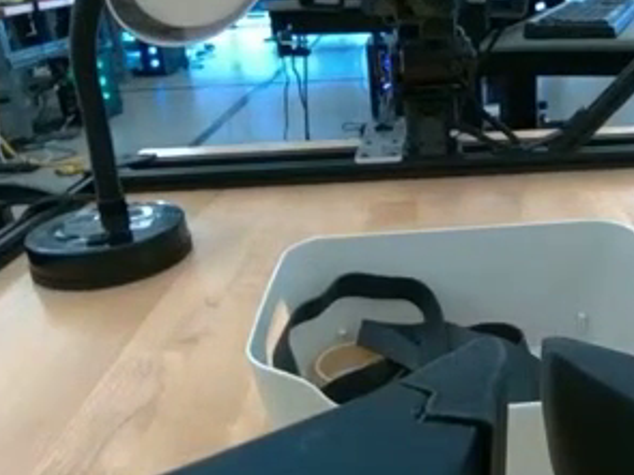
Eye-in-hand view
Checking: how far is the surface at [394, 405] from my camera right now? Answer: 7.1cm
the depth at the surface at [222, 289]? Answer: 54.6cm
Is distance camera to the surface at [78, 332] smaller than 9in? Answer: No
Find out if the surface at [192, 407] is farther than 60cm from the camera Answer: No
